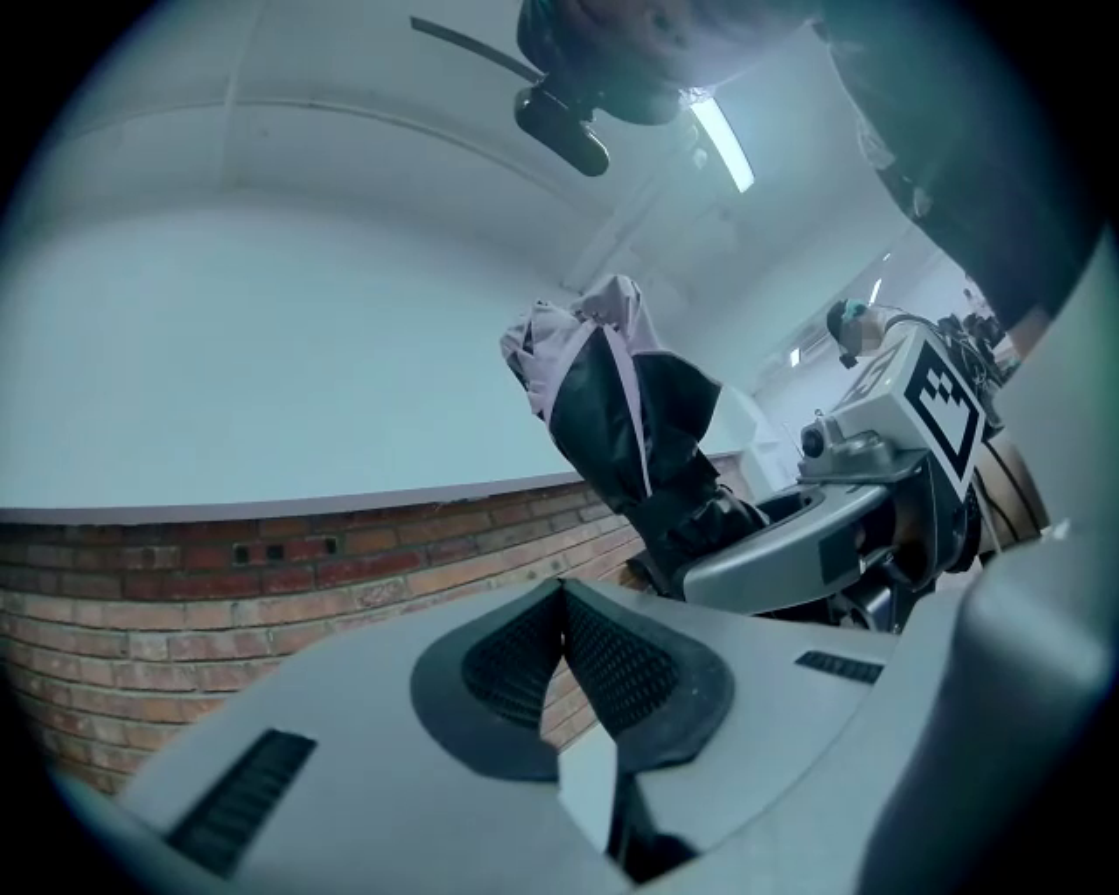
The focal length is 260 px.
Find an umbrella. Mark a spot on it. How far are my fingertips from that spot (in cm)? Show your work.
Where the fingertips would meet: pixel (578, 569), depth ≈ 11.0 cm
Umbrella: pixel (623, 406), depth ≈ 12.0 cm
Ahead = object depth - fingertip depth = 12.0 - 11.0 = 1.0 cm
Right of the fingertips ≈ 2.2 cm
Down from the fingertips ≈ -7.3 cm
Total distance = √(ahead² + right² + down²) = √(1.0² + 2.2² + (-7.3)²) = 7.7 cm
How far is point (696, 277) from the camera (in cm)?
239.1
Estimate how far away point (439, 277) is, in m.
0.922
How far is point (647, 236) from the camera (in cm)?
184.2
